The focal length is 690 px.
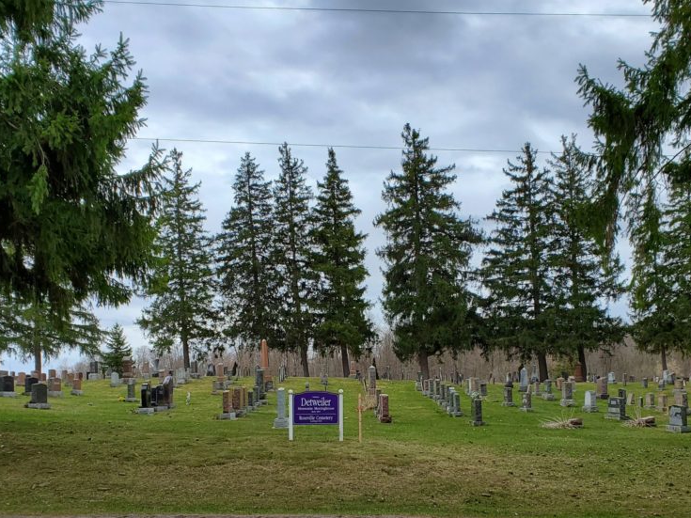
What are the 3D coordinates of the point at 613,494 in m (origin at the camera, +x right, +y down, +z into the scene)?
(3.73, 3.28, 9.58)

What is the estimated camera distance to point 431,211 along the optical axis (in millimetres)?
40986

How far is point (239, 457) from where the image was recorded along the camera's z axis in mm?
11244

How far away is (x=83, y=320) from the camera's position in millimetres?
41354

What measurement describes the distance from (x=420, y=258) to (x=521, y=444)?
26508mm

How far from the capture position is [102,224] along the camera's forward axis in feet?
39.3

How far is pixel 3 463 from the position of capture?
10584 millimetres

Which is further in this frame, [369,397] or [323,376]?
[323,376]

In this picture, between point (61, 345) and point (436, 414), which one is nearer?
point (436, 414)

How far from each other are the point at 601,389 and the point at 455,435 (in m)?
12.5

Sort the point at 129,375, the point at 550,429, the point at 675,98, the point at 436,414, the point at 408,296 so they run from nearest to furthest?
the point at 675,98 < the point at 550,429 < the point at 436,414 < the point at 129,375 < the point at 408,296

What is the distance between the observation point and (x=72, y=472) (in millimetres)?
10221

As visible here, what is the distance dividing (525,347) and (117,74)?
107 feet

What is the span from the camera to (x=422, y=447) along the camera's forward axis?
1279 centimetres

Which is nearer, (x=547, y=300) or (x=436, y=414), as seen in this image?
(x=436, y=414)

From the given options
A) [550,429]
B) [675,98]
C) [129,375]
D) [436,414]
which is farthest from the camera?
[129,375]

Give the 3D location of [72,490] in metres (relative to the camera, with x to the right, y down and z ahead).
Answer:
(-3.73, 3.17, 9.41)

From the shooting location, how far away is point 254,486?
971 centimetres

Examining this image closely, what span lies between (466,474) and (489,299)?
1269 inches

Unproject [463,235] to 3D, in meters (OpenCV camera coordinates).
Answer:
(7.18, -1.43, 42.02)

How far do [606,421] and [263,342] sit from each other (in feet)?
53.9

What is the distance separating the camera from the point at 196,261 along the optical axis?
44375 millimetres

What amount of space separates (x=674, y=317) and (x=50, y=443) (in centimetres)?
3658
